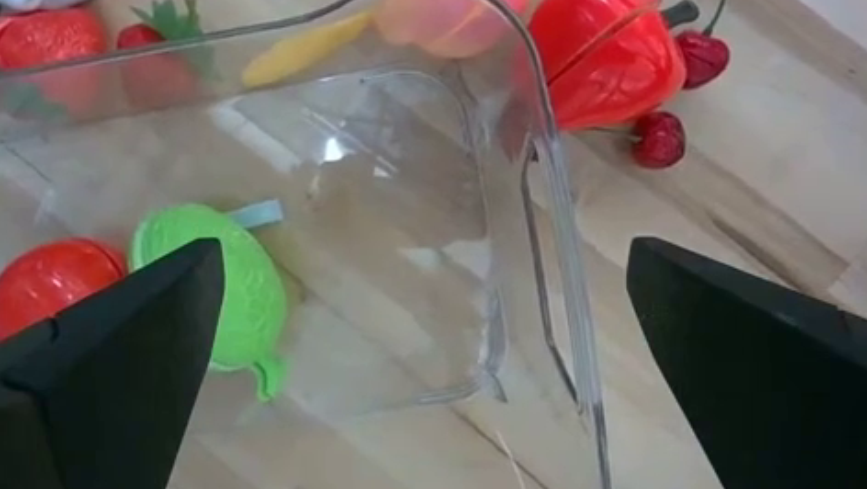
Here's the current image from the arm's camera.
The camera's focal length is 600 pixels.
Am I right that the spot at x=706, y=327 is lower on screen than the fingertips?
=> yes
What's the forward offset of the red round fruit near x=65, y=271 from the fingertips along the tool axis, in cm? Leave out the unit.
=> 10.1
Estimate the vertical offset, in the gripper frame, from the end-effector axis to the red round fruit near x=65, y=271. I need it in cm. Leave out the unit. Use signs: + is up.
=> -6.3
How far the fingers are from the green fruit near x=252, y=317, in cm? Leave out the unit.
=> 13.6
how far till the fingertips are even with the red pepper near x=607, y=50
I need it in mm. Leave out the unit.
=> 108
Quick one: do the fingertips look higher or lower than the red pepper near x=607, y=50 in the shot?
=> lower
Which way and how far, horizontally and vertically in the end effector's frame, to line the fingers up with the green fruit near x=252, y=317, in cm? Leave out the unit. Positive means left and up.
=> (+6.1, -7.8)
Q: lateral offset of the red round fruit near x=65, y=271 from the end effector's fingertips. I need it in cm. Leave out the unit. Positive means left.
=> +13.3
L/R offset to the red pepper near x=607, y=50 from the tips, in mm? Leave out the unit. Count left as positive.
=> -64
